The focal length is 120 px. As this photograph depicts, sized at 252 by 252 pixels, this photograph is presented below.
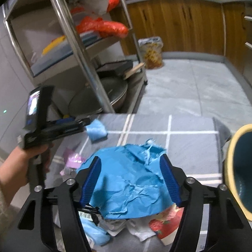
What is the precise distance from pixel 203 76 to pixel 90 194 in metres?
1.11

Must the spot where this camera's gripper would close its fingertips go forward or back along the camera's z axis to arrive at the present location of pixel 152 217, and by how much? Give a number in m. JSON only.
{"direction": "forward", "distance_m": 0.030}

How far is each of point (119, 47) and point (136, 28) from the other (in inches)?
12.55

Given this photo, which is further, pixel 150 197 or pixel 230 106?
pixel 230 106

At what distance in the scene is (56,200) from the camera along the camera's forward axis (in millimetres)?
61

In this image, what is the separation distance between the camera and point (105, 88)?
0.57 meters

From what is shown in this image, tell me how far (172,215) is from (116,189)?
12.6cm

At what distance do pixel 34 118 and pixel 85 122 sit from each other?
0.13 meters

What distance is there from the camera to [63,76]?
62.5cm

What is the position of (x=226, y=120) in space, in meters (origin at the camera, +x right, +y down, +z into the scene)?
(0.559, -0.033, 0.489)

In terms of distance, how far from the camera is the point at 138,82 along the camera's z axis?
738 mm

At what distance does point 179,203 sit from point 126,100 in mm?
611

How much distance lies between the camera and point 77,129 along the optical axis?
21.6 centimetres

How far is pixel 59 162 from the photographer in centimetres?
34.3

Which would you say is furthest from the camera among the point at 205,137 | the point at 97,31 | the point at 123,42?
the point at 123,42

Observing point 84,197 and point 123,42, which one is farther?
point 123,42

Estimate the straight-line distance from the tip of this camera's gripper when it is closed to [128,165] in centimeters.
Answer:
3.4

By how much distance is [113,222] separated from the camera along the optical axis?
0.555ft

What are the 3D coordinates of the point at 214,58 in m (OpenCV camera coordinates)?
(0.966, -0.762, 0.886)

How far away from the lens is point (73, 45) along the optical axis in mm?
247

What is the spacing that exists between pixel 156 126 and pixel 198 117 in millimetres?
131

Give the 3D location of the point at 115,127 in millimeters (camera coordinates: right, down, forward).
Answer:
(-31, 5, 371)

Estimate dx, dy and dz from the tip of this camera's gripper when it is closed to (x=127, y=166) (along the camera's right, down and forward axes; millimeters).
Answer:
(-5, 16, 27)

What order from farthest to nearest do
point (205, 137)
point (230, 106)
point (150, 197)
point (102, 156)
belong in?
point (230, 106), point (205, 137), point (102, 156), point (150, 197)

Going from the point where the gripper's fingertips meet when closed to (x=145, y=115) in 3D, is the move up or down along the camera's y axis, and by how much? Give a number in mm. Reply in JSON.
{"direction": "up", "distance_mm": 71}

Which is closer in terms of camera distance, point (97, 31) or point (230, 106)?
point (97, 31)

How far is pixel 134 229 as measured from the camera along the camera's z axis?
0.16 meters
